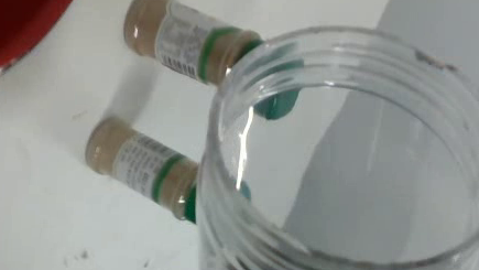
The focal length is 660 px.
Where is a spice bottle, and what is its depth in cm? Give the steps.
Location: (121, 152)
Endpoints: (136, 190), (161, 145)
Span in pixels = √((161 - 136)² + (190 - 145)²) = 51 px
Physical span ≈ 3.2 cm
Depth = focal length · physical span / span in pixels = 660 · 3.2 / 51 = 41.4 cm
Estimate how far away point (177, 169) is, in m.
0.393
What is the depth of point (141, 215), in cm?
51.6
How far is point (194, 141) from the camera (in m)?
0.529
